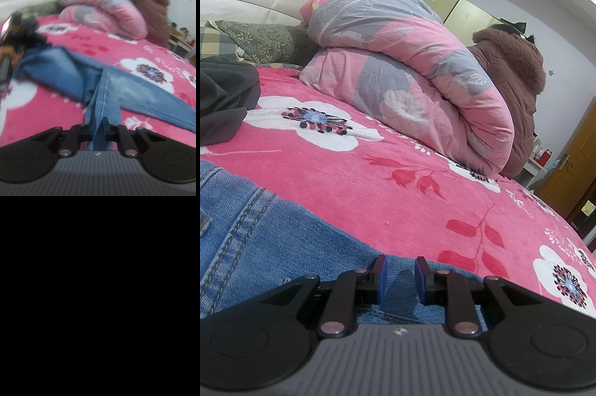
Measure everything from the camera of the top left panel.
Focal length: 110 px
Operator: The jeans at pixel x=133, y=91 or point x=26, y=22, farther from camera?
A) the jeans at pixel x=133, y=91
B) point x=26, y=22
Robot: B
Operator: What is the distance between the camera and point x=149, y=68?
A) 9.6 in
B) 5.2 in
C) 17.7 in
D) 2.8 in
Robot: C
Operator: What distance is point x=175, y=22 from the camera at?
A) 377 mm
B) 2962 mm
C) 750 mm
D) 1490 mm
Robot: D
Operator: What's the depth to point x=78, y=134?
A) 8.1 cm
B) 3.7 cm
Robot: A
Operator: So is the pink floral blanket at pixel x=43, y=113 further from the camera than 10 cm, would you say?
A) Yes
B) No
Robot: A
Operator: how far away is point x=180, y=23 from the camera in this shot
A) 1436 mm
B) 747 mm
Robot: A
